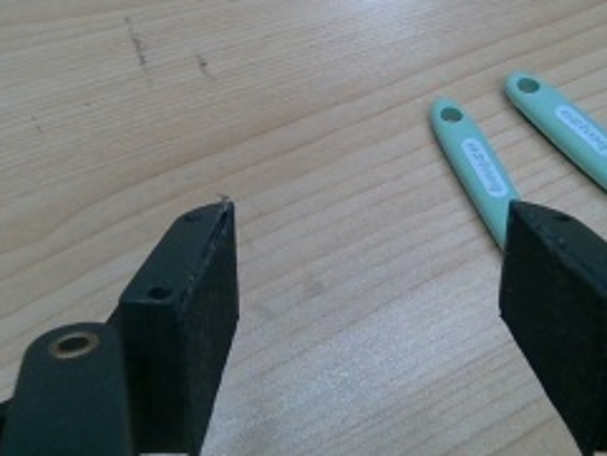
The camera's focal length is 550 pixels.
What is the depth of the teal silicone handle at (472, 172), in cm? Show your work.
Actual size ≈ 1.4 cm
Edges: (459, 180), (496, 159)
Apparent size = √((496 - 459)² + (180 - 159)²) = 43 px
Distance = focal length · actual size / apparent size = 550 · 1.4 / 43 = 17.9 cm
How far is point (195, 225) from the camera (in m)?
0.09
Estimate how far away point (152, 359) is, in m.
0.07
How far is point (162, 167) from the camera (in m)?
0.18
